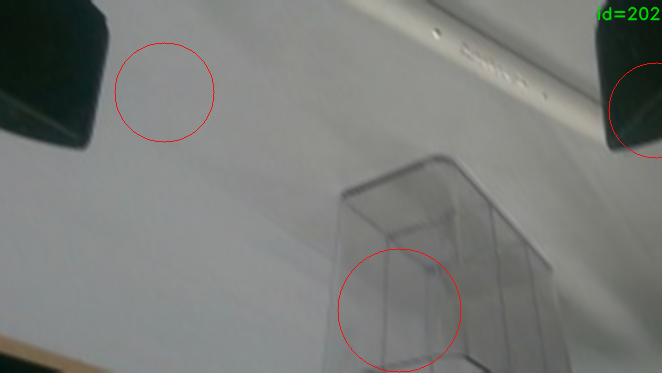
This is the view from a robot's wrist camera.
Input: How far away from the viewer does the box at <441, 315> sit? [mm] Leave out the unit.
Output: 194
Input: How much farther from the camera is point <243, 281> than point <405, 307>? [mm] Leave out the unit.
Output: 141
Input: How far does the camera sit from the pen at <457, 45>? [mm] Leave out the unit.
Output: 173
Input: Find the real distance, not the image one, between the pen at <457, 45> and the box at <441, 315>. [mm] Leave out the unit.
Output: 93
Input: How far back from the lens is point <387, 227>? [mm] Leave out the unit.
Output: 234
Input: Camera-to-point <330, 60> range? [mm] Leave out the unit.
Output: 200
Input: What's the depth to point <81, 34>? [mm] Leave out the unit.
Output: 96
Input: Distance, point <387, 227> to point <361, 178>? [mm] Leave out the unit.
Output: 31
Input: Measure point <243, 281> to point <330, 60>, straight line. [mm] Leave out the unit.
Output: 186
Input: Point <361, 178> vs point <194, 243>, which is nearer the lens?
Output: point <361, 178>
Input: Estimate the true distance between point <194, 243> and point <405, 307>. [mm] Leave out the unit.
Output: 149
